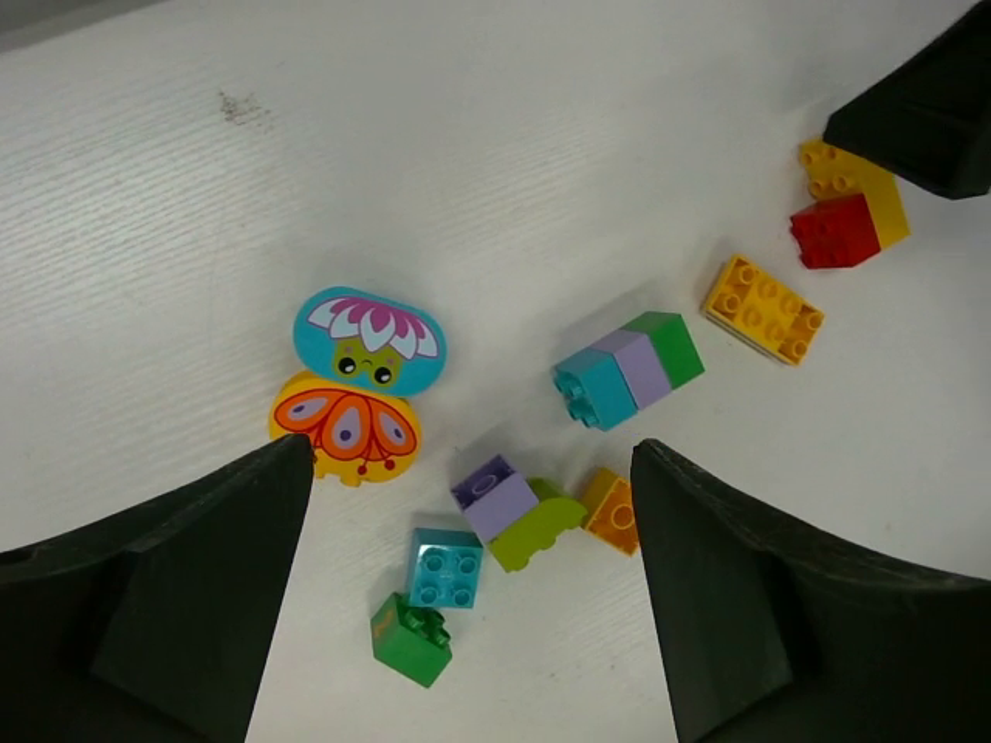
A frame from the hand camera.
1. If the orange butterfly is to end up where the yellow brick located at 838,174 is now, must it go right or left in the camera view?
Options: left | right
right
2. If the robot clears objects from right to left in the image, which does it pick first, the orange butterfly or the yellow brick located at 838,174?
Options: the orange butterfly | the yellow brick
the yellow brick
